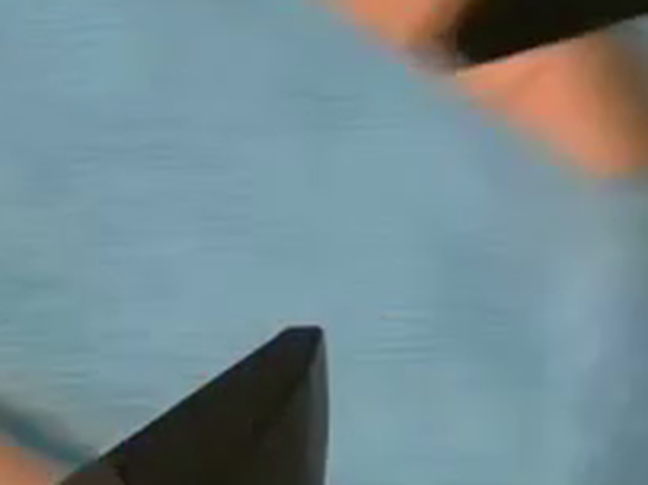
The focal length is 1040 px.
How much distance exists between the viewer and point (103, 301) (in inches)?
6.85

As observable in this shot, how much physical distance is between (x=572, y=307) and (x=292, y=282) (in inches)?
2.37

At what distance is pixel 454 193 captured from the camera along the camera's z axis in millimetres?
206

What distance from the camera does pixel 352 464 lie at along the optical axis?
0.574 ft

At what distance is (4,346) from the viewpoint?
167 millimetres

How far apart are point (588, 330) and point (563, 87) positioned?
65 mm

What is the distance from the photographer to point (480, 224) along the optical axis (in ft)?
0.675

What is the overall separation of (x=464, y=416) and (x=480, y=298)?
0.024 meters

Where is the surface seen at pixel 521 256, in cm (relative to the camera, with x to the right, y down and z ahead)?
(4.0, 0.3, 20.6)

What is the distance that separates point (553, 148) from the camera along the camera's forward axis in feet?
0.749

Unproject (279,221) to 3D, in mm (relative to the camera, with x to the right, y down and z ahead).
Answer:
(-7, -4, 190)

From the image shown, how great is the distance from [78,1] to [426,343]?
8.9 centimetres

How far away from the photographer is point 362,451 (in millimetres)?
177

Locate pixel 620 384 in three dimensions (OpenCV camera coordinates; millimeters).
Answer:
(60, 28, 204)

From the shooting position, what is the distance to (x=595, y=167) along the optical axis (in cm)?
23.3

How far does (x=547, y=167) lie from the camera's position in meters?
0.219
